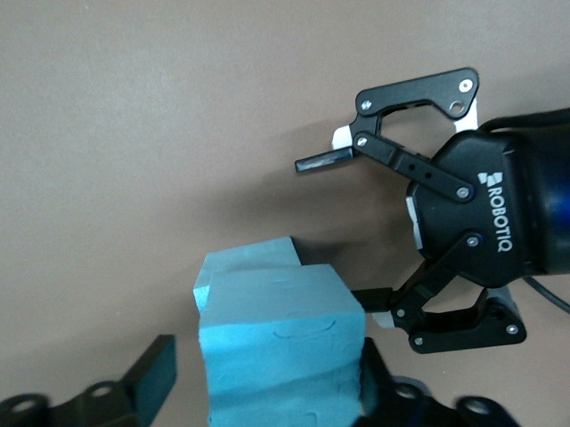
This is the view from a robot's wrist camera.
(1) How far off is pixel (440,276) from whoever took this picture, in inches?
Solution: around 7 inches
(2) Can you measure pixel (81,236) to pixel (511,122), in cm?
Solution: around 25 centimeters
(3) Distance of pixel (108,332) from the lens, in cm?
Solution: around 24 centimeters
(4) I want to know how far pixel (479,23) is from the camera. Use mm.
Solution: around 232 millimeters
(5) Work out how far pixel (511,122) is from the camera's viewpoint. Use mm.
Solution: around 154 millimeters
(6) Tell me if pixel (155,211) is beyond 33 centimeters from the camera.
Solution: no
